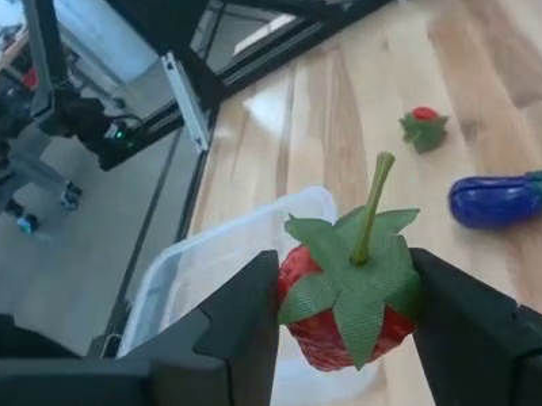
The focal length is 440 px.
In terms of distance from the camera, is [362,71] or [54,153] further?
[54,153]

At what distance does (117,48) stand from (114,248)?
222.8 cm

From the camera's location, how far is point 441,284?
82mm

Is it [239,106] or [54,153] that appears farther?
[54,153]

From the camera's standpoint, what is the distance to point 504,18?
394mm

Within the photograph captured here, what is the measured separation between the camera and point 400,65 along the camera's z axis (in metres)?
0.45

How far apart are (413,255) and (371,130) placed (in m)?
0.34

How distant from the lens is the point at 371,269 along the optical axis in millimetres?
88

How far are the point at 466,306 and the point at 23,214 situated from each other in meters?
4.07

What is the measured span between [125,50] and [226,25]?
102.2 cm

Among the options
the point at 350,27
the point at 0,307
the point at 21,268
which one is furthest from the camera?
the point at 21,268

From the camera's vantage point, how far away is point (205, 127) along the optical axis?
640 mm

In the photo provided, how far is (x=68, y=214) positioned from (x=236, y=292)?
375.0cm

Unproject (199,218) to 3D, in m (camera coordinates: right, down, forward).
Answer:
(-0.082, 0.018, 0.523)

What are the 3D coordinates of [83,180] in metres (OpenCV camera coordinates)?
(-1.518, -0.185, 3.683)

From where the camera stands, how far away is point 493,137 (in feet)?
1.06

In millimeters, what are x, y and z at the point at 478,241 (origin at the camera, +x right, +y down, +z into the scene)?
(138, 26, 282)

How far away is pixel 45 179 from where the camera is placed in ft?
11.02

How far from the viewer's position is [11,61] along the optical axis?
3.70 meters

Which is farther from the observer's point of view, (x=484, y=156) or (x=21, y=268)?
(x=21, y=268)

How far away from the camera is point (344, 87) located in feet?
1.62

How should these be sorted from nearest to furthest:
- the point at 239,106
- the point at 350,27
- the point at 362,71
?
the point at 362,71 → the point at 350,27 → the point at 239,106

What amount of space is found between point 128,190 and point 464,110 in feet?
9.69
